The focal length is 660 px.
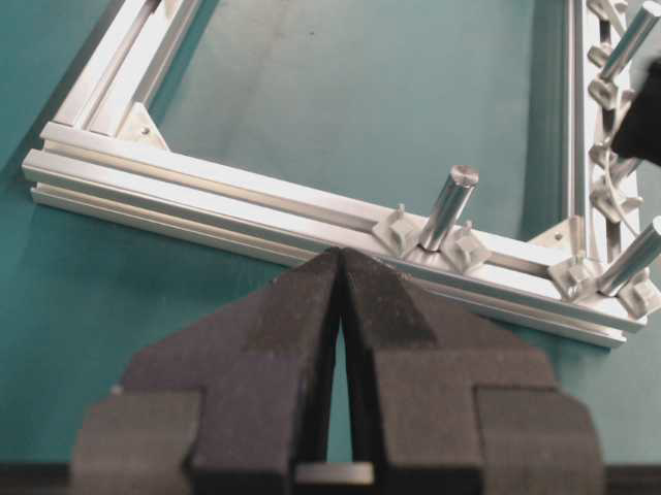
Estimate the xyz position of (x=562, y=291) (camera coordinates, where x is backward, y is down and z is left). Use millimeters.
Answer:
(-315, 23, -116)

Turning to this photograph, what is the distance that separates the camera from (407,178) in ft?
1.221

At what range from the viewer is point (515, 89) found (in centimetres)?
42.6

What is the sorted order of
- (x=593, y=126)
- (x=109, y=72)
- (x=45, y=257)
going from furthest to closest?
(x=593, y=126) > (x=109, y=72) > (x=45, y=257)

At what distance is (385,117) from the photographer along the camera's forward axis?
39.6 centimetres

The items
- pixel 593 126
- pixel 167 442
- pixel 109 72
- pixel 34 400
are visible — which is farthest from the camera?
pixel 593 126

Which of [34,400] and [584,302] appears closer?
[34,400]

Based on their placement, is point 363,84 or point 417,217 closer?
point 417,217

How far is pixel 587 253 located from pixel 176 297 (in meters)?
0.205

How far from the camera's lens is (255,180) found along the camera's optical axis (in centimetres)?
32.5

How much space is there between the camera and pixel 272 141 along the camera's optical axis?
372 mm

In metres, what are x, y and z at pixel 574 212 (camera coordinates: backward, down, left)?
(-0.355, -0.016, -0.138)

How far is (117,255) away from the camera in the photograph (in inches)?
12.61

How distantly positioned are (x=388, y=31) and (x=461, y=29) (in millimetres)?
53

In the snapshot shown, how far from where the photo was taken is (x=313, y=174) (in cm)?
36.4

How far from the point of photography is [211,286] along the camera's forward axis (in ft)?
1.048

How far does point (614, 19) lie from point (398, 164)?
0.190 meters

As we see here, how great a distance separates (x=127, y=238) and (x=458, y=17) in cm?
27.9

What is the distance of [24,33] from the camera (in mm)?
388

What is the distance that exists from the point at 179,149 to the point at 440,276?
0.157 metres

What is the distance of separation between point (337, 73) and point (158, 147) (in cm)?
13.2

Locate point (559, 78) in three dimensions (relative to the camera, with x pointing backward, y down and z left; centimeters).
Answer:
(-43.1, -10.8, -15.7)

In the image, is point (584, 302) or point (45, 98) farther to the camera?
point (45, 98)
